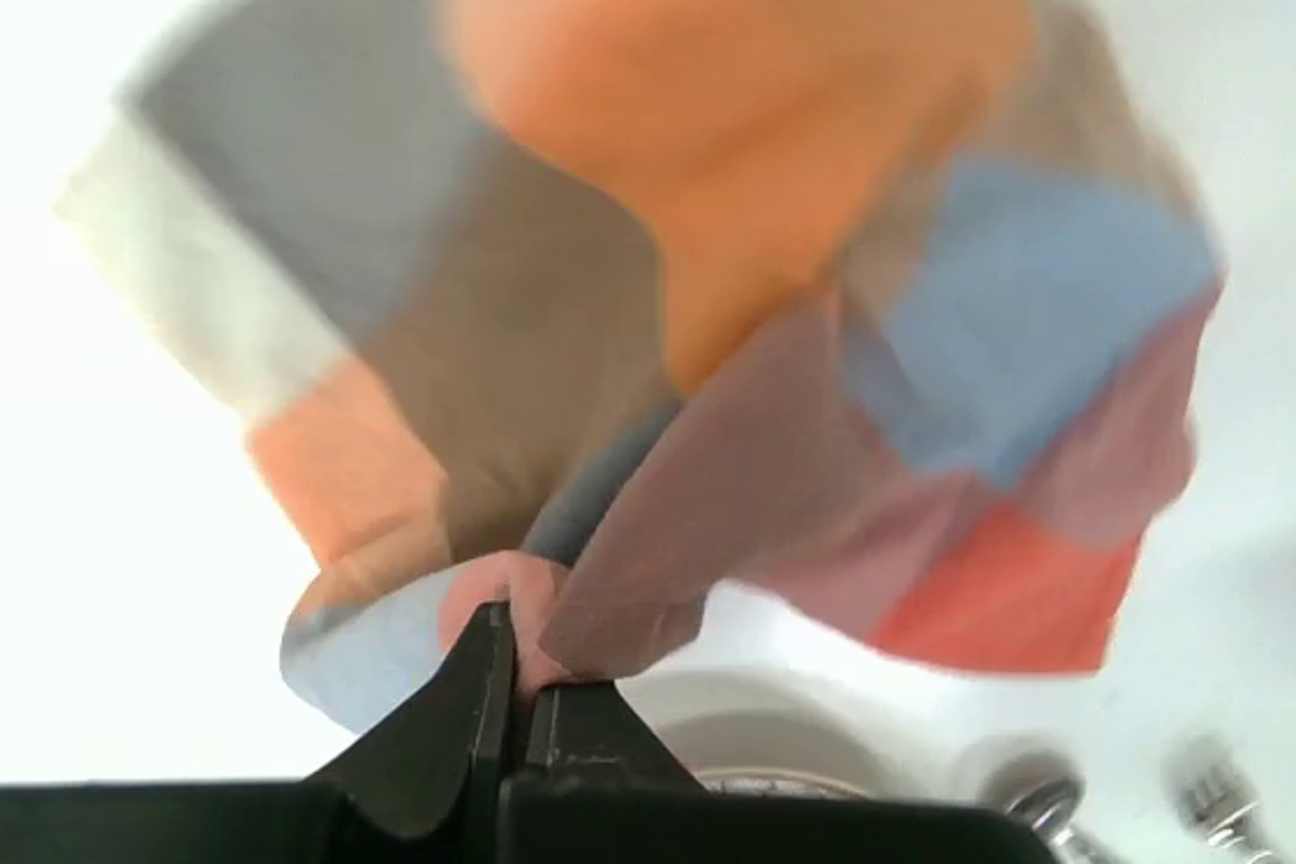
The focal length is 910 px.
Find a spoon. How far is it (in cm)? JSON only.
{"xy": [1043, 805], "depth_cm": 36.4}
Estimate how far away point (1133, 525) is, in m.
0.31
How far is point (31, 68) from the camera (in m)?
0.27
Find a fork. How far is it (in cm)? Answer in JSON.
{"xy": [1218, 800], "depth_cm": 38.3}
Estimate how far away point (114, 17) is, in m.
0.27
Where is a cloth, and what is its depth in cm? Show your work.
Position in the image: (606, 292)
Edge pixels: (172, 348), (1197, 348)
Size in pixels = 1197 - 172 = 1025 px
Physical size ≈ 33.5 cm
Distance from the camera = focal length · physical size / size in pixels = 910 · 33.5 / 1025 = 29.7 cm
